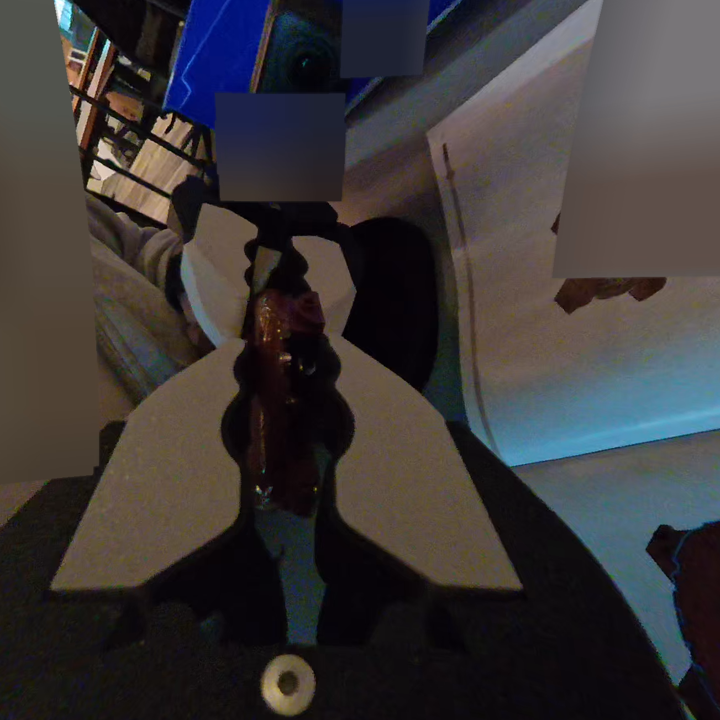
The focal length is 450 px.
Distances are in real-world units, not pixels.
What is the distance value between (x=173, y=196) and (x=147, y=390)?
0.13m

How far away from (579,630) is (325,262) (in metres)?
0.16

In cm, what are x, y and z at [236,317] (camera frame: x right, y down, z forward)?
(-4.2, -1.4, 14.5)

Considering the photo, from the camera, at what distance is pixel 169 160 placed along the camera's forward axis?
9.940 ft

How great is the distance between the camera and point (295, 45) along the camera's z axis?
0.654 feet

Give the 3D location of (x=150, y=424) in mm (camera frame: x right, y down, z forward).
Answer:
(-44, 14, 86)

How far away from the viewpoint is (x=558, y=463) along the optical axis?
0.557 ft

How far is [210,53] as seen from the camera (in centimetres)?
28.2

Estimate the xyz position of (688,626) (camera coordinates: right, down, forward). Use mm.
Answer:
(89, 74, 136)

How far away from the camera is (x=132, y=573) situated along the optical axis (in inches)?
2.31

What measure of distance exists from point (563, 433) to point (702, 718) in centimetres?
8.1

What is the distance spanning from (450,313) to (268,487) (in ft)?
0.44

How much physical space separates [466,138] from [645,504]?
0.19 metres

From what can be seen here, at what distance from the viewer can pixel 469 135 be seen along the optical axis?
0.25m

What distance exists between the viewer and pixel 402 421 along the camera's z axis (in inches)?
3.75

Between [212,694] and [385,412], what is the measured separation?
0.203ft

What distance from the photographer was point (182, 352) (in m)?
0.29

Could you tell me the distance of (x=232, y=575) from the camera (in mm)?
69
